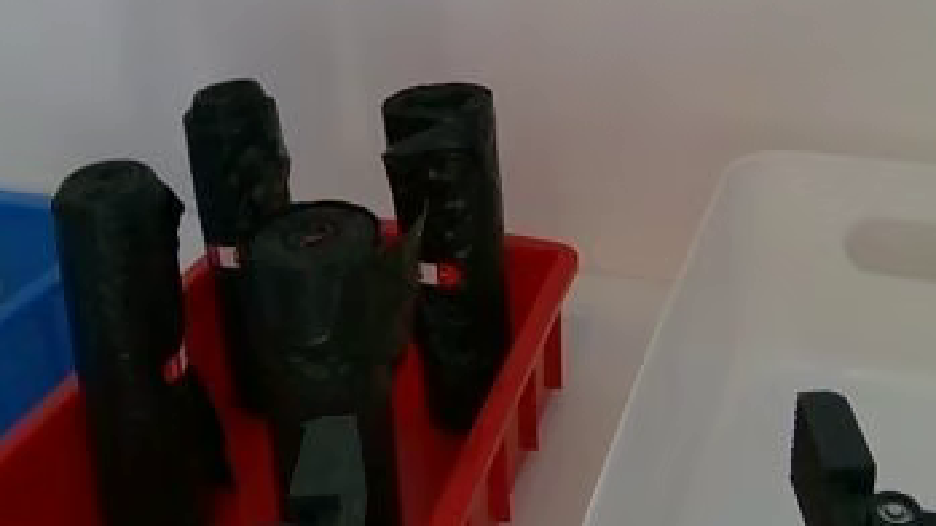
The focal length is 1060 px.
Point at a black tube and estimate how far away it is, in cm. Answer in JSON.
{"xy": [441, 127], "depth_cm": 42.8}
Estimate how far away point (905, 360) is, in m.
0.52
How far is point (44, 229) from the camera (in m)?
0.56
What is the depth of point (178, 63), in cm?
65.9
